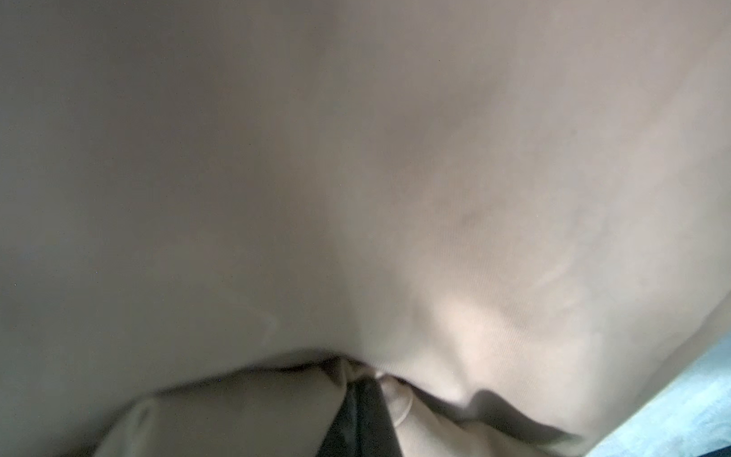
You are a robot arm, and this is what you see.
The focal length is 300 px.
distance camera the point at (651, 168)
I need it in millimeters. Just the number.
68
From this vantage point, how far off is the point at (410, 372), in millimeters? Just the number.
102
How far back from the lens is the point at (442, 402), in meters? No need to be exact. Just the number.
0.11
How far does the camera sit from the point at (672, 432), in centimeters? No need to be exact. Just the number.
24
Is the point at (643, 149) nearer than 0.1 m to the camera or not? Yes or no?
Yes.
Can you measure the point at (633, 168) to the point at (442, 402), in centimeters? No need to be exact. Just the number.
9
